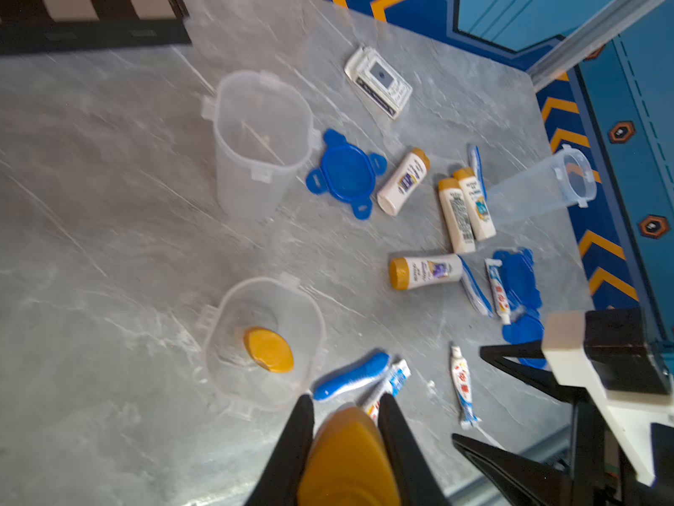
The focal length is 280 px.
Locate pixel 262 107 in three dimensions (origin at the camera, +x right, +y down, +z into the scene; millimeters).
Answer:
(-65, -119, 248)

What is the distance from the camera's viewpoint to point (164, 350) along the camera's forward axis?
28.4 centimetres

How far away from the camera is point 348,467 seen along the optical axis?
0.212 ft

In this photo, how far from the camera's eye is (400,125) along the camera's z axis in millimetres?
472

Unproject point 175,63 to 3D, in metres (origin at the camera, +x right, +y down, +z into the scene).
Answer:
(-0.193, -0.213, 0.344)

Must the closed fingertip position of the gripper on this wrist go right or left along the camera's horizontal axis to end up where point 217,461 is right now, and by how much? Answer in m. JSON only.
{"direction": "left", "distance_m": 0.119}

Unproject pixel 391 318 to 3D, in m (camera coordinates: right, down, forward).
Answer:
(0.075, 0.084, 0.390)

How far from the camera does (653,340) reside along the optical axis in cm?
13.5

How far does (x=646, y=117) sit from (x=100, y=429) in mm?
966

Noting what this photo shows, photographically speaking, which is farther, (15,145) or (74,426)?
(15,145)

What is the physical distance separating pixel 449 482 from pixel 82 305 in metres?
0.464

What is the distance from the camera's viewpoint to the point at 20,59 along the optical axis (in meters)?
0.286

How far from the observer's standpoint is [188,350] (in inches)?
11.48

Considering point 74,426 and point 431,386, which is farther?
point 431,386

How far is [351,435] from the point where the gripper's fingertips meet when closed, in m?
0.024

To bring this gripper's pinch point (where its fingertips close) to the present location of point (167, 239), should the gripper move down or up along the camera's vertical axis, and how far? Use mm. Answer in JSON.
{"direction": "up", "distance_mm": 63}

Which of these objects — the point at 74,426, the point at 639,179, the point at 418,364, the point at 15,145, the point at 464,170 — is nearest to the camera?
the point at 74,426

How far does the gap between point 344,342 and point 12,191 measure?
35.2 cm

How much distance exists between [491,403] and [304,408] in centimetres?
46.1

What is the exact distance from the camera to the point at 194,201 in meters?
0.322

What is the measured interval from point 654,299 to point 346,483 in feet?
2.658

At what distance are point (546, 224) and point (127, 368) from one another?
72.5cm

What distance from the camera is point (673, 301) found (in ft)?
1.732

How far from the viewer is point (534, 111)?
654 mm

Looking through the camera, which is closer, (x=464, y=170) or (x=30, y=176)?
(x=30, y=176)

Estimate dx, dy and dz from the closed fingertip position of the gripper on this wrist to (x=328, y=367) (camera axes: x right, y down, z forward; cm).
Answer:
(-1.3, 8.0, 24.6)

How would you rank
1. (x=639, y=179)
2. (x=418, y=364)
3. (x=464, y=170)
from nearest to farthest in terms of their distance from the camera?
(x=418, y=364) → (x=464, y=170) → (x=639, y=179)
